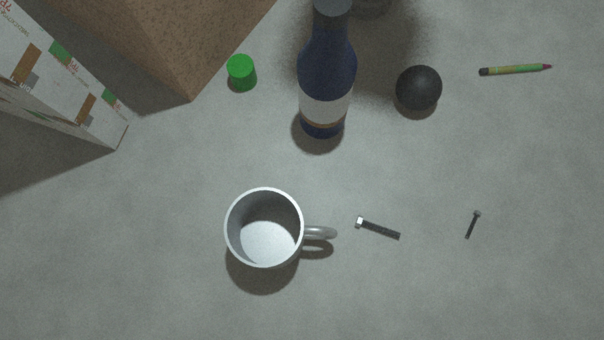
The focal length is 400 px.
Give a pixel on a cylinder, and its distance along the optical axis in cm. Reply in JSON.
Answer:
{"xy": [242, 72], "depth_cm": 50.0}

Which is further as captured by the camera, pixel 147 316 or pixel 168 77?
pixel 168 77

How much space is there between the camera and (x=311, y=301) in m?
0.464

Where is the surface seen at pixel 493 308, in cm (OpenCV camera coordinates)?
(22.1, 16.0, 45.9)

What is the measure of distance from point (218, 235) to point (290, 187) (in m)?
0.106

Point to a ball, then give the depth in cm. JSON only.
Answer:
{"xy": [418, 88], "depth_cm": 47.4}

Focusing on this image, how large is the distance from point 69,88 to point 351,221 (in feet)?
1.115

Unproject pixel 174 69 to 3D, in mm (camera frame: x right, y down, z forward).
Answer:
(-146, -115, 457)

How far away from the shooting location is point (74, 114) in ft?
1.374

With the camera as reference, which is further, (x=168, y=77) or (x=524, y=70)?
(x=524, y=70)

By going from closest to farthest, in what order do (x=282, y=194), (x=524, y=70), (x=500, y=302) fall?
(x=282, y=194), (x=500, y=302), (x=524, y=70)

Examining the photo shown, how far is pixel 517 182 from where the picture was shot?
1.631ft

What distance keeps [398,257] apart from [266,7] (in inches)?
14.94

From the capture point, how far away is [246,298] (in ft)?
1.528

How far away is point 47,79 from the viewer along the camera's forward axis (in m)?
0.369

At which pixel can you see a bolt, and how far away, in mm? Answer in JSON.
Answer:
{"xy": [376, 227], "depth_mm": 476}

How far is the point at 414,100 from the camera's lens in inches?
19.01

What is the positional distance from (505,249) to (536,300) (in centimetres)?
6.4

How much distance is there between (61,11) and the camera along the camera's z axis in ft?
1.838

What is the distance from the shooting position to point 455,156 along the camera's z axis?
1.664 ft
